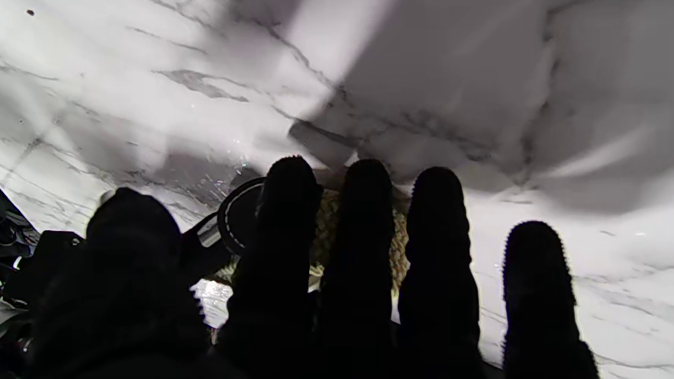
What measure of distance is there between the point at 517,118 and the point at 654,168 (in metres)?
0.037

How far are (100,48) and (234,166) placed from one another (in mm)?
72

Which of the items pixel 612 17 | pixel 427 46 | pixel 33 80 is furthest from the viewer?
pixel 33 80

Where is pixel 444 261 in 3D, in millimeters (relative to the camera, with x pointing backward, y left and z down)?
(-107, -28, 19)

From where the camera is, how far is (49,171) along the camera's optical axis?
1.066ft

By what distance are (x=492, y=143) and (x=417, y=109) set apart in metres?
0.024

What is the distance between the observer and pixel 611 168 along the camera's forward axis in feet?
0.368

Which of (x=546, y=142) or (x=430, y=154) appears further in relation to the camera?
(x=430, y=154)

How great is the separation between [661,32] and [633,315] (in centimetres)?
14.5

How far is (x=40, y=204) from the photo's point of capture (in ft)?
1.445

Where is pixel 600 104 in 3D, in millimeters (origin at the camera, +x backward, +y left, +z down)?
(-96, -62, -20)

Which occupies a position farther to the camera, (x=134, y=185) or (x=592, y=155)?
(x=134, y=185)

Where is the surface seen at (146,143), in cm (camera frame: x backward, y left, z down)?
(-21.1, 9.6, -2.3)

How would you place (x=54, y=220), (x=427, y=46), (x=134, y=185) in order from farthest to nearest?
(x=54, y=220) > (x=134, y=185) > (x=427, y=46)

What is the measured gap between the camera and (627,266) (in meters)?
0.148

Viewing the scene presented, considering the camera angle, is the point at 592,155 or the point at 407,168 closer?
the point at 592,155

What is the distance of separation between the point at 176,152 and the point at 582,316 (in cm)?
21.0

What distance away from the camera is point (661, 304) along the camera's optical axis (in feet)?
0.530

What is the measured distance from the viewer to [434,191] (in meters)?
0.118

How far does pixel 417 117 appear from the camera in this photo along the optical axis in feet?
0.403

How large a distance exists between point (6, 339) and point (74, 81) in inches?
5.31

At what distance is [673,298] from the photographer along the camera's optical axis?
0.508ft

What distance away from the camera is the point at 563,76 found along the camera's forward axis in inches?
3.70
